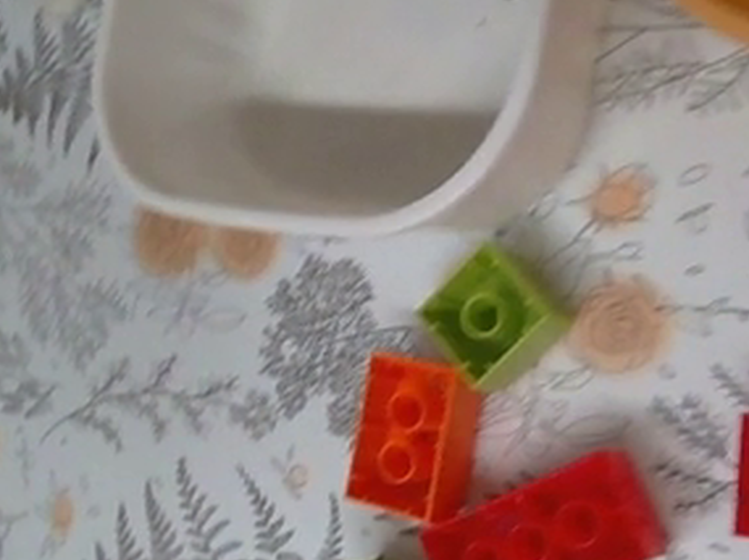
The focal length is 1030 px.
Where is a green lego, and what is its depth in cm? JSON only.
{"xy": [495, 319], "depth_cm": 31.4}
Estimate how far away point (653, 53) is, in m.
0.30
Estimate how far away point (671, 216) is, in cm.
29.6
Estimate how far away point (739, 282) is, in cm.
28.4
